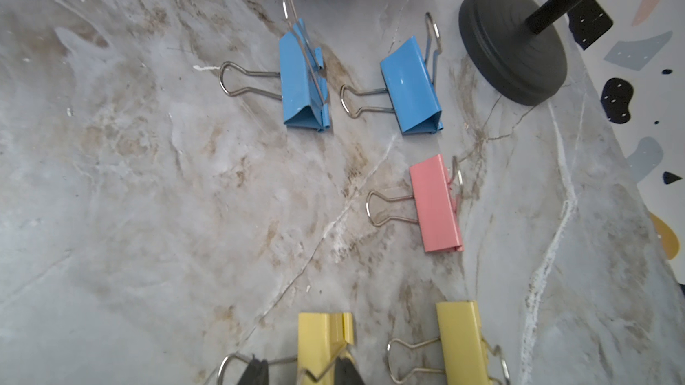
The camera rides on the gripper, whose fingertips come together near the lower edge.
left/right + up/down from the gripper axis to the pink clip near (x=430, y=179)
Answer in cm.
The sideways and vertical offset from the gripper's axis to the pink clip near (x=430, y=179) is 7.5 cm right and 3.4 cm up.
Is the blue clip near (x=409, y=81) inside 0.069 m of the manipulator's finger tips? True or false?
false
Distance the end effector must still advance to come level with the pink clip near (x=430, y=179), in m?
Estimated 0.091 m.
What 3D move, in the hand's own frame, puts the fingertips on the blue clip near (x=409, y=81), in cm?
Move the gripper 6.6 cm right, 8.2 cm up and 12.8 cm forward.
